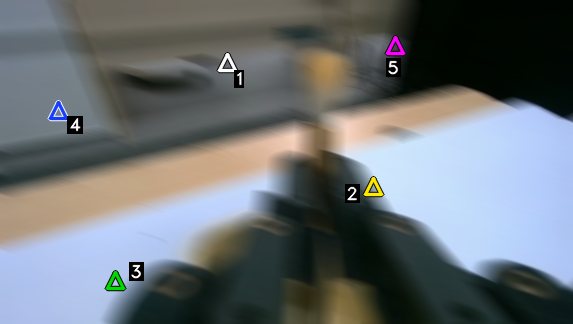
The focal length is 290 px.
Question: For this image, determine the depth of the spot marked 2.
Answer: I'd say 0.321 m.

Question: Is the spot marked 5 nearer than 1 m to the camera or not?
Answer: No.

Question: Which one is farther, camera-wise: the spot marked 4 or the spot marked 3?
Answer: The spot marked 4, it's more distant.

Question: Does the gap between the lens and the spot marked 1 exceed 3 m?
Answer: No.

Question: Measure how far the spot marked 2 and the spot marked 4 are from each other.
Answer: Straight line: 1.251 m.

